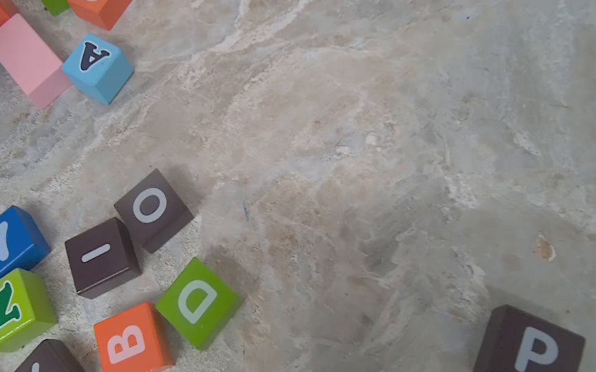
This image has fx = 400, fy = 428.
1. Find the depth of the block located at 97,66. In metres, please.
0.234 metres
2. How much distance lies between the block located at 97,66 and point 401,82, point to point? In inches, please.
7.1 inches
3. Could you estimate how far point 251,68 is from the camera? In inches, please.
9.9 inches
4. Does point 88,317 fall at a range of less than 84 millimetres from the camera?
no
